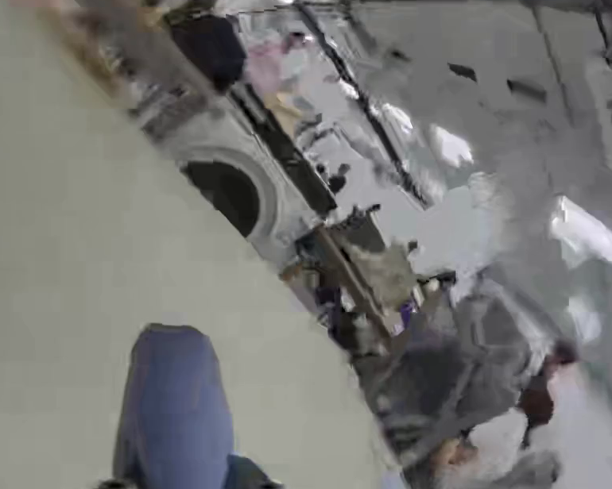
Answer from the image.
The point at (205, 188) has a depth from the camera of 150.2 cm.
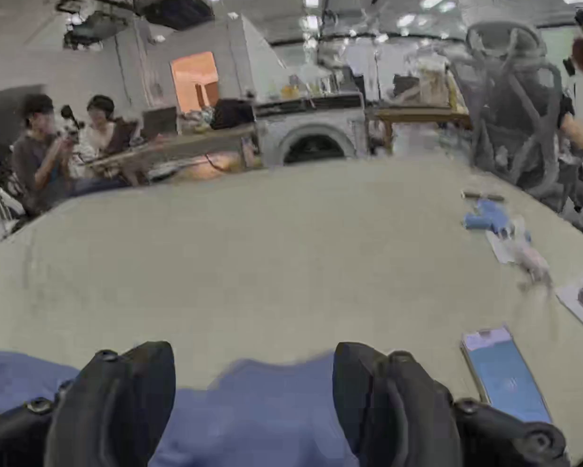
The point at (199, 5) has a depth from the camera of 387.8 cm.
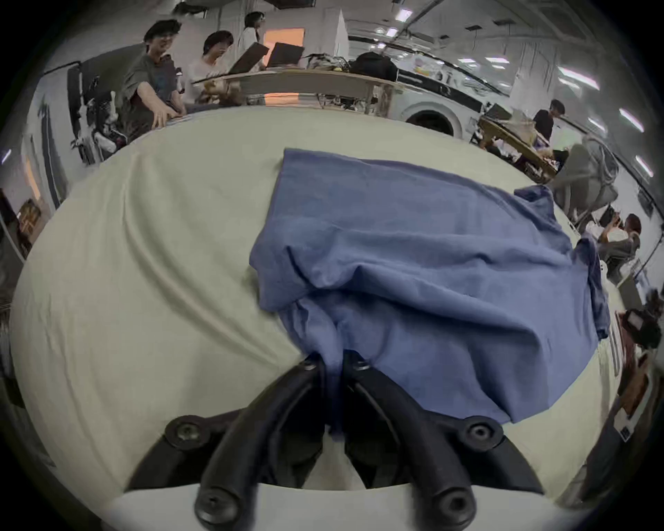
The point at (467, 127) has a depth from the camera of 84.7 cm.
